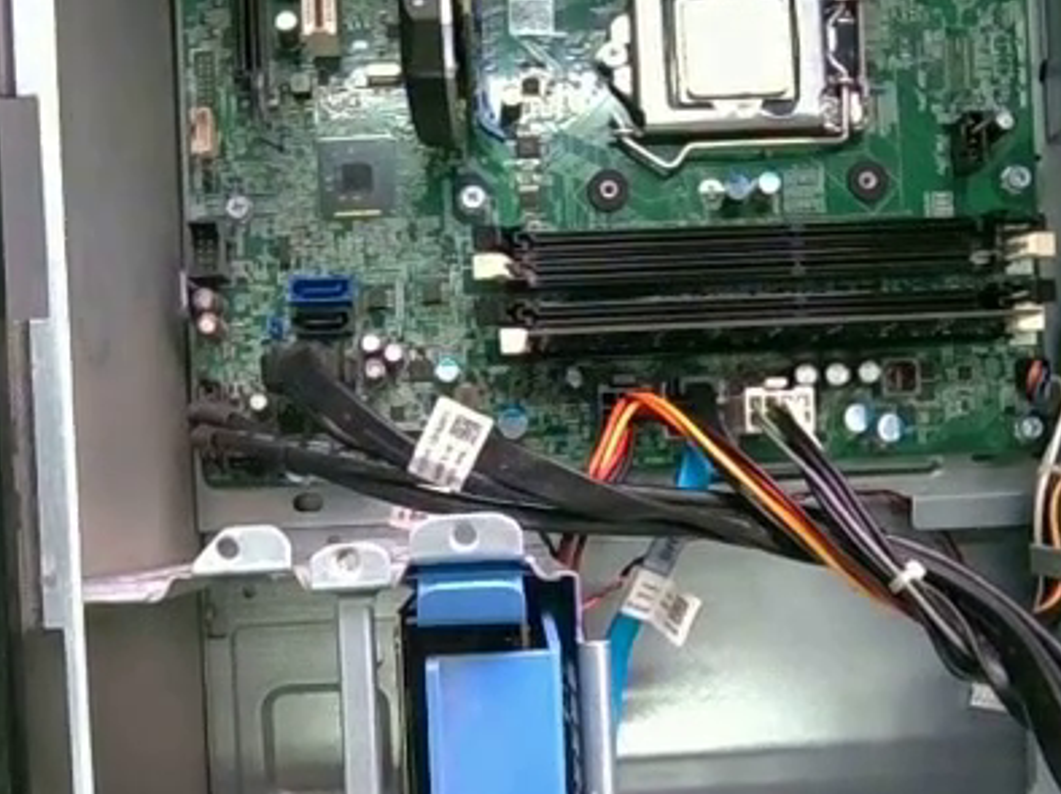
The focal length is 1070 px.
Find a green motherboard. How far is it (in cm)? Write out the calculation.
Location: (316, 176)
Opposite edges: (187, 164), (1035, 164)
Size in the image = 1035 − 187 = 848 px
Physical size ≈ 24.4 cm
Distance from the camera = focal length × physical size / size in the image = 1070 × 24.4 / 848 = 30.8 cm
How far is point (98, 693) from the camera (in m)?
0.222
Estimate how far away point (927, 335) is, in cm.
30.1
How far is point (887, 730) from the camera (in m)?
0.325
